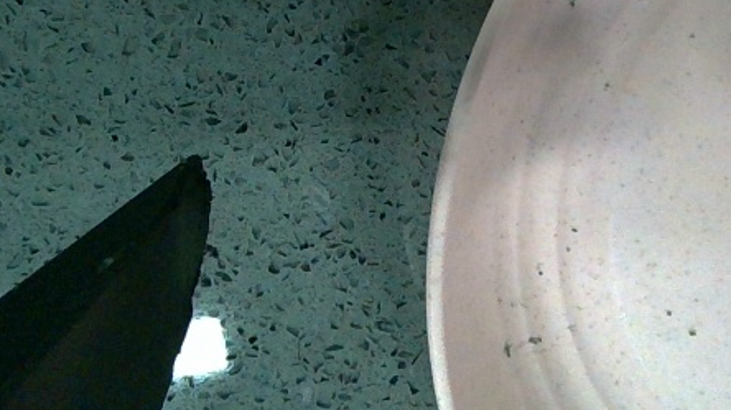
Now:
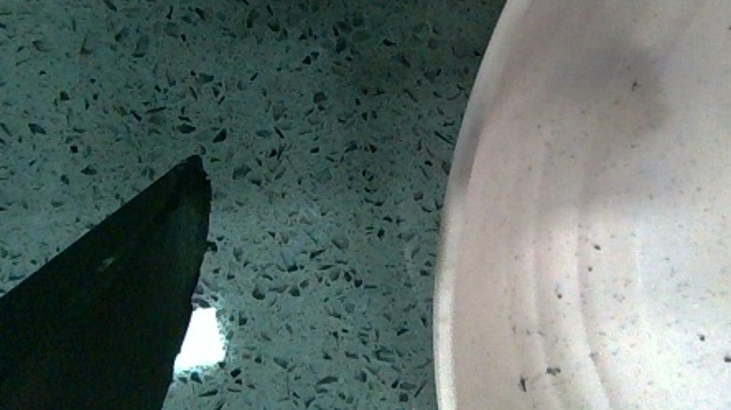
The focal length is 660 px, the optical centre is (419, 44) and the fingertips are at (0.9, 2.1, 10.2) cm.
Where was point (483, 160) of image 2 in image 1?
[471, 151]
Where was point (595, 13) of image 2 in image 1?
[570, 22]
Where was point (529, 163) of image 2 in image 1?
[513, 153]
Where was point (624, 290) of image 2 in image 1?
[599, 269]
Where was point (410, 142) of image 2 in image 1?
[409, 135]
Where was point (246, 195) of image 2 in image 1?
[264, 180]
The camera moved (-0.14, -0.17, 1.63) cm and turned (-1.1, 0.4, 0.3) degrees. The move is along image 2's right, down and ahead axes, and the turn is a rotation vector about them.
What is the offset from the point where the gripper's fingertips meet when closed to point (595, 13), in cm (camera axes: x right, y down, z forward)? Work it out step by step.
Match in image 1: (570, 22)
Lens distortion: small
Corrected for the turn = (570, 22) rotated by (1.1, -0.4, -0.3) degrees = (565, 9)
Disparity in x = 565 - 595 = -30 px
Pixels from centre = 565 - 419 = 146 px
Depth = (focal length * move right - pixels from centre * move ahead) / disparity = (660 * (-0.14) - 146 * 1.63) / (-30) = (-92.4 - 237.98) / (-30) = -330.38 / (-30) = 11.0 cm
Right of the camera = (x - centre x) * depth / focal length = (595 - 419) * 11.0 / 660 = 2.9 cm
Down from the camera = (y - centre y) * depth / focal length = (13 - 44) * 11.0 / 660 = -0.5 cm
From the fingertips = (right, down, depth) - fingertips = (2.9, -0.5, 11.0) - (0.9, 2.1, 10.2) = (2.0, -2.6, 0.8) cm
Between the fingers? no
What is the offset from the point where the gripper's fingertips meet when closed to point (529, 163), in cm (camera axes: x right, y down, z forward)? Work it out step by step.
Match in image 1: (513, 153)
Lens distortion: small
Corrected for the turn = (513, 153) rotated by (1.1, -0.4, -0.3) degrees = (509, 139)
Disparity in y = 139 - 163 = -24 px
Pixels from centre = 139 - 44 = 95 px
Depth = (focal length * move down - pixels from centre * move ahead) / disparity = (660 * (-0.17) - 95 * 1.63) / (-24) = (-112.2 - 154.85) / (-24) = -267.05 / (-24) = 11.1 cm
Right of the camera = (x - centre x) * depth / focal length = (529 - 419) * 11.1 / 660 = 1.9 cm
Down from the camera = (y - centre y) * depth / focal length = (163 - 44) * 11.1 / 660 = 2.0 cm
From the fingertips = (right, down, depth) - fingertips = (1.9, 2.0, 11.1) - (0.9, 2.1, 10.2) = (1.0, -0.1, 0.9) cm
Between the fingers? maybe
